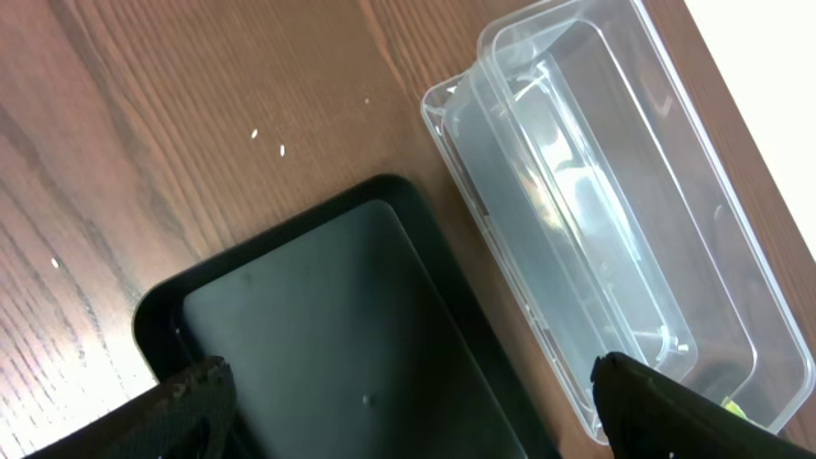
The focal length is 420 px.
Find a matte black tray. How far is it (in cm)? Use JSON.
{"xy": [333, 306], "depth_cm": 29.2}
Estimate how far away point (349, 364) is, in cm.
29.1
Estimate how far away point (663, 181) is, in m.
0.318
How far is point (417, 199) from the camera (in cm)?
30.6
